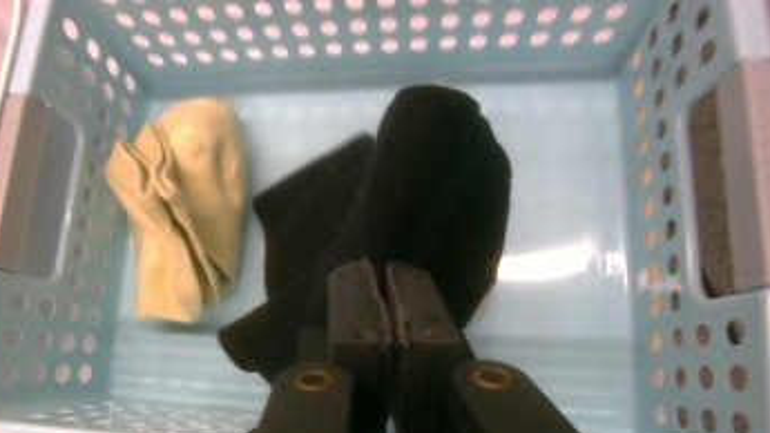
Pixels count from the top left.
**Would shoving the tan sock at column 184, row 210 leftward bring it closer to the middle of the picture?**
No.

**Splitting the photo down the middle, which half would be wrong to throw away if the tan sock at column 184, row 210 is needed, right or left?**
Left.

